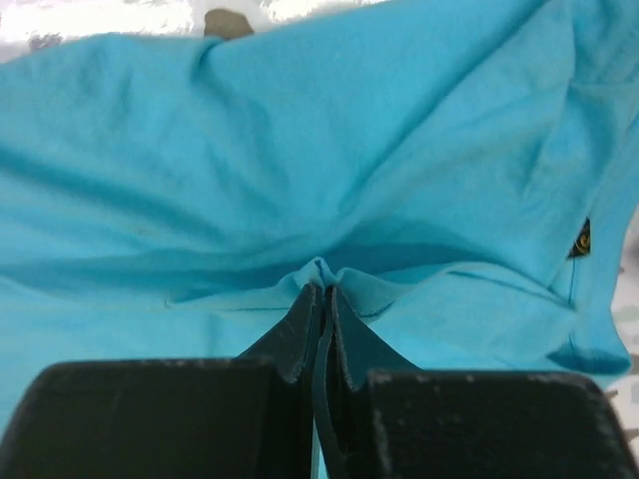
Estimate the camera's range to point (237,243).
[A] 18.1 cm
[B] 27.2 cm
A
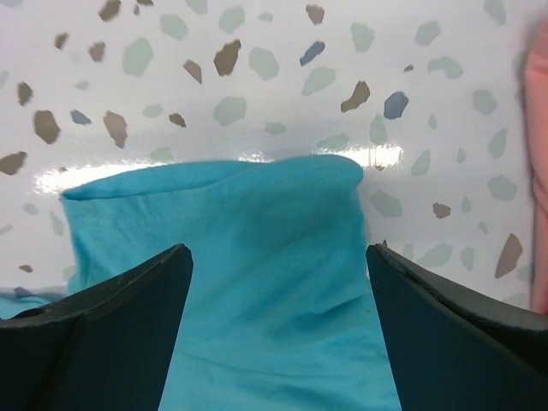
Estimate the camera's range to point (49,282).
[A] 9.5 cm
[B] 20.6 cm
B
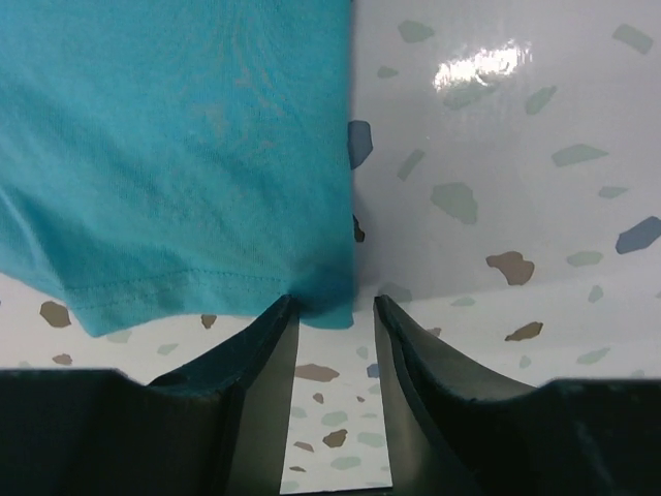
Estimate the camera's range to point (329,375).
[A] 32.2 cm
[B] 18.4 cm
B
